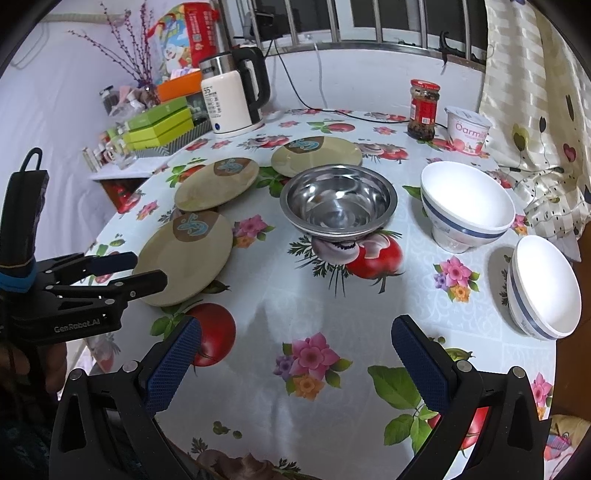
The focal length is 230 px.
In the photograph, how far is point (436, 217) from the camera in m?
0.18

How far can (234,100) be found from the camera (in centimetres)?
47.7

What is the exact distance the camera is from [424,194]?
18.8 centimetres

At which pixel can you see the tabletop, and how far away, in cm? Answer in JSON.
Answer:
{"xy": [332, 370], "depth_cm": 15.7}

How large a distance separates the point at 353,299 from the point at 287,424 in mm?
123

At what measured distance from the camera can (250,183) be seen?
320mm

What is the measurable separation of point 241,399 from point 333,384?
7.5 cm

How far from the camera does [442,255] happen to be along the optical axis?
0.21 metres

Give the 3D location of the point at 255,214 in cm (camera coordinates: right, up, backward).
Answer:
(-5.3, 3.4, -29.9)

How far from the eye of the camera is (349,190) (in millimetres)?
278

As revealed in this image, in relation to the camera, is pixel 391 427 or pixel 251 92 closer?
pixel 391 427

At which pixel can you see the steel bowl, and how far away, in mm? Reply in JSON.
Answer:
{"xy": [338, 201], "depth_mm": 287}

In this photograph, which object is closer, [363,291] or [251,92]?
[363,291]

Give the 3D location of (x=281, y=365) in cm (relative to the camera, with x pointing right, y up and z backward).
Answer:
(-1.2, -10.1, -16.6)

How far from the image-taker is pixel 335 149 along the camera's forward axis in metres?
0.38

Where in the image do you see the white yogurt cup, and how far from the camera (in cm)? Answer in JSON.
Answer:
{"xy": [467, 130], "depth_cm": 32.9}

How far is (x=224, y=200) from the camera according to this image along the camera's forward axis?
321 millimetres

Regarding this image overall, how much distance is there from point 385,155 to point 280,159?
0.19 m

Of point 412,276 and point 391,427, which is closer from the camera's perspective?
point 391,427

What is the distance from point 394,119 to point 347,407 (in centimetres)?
63.5

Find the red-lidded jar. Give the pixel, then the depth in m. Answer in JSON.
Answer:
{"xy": [424, 109], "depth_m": 0.360}
